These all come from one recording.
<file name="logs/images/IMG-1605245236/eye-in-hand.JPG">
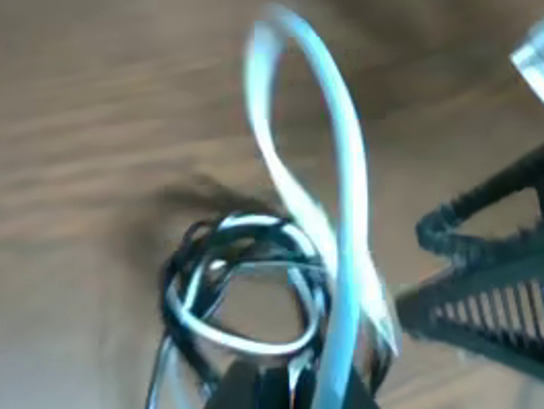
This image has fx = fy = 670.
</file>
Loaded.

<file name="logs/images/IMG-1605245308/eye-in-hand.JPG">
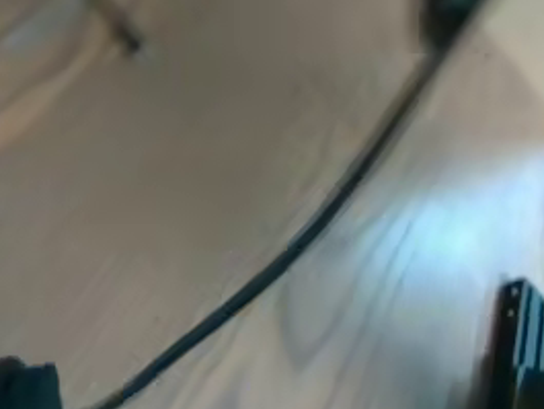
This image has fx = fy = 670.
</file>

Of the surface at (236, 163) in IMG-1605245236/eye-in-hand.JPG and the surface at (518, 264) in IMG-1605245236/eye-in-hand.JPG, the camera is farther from the surface at (236, 163) in IMG-1605245236/eye-in-hand.JPG.
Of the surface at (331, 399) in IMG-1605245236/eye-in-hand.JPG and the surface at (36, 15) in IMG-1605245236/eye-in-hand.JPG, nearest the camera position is the surface at (331, 399) in IMG-1605245236/eye-in-hand.JPG.
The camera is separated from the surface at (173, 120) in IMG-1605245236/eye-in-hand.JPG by 40.3 centimetres.
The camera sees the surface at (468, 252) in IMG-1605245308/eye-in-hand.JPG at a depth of 61.3 centimetres.
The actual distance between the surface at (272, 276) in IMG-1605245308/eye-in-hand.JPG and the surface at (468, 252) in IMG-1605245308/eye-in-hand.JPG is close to 24.6 centimetres.
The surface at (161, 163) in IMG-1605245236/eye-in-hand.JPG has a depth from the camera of 39.5 centimetres.
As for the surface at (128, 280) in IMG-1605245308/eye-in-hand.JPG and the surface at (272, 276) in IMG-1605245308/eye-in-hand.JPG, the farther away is the surface at (272, 276) in IMG-1605245308/eye-in-hand.JPG.
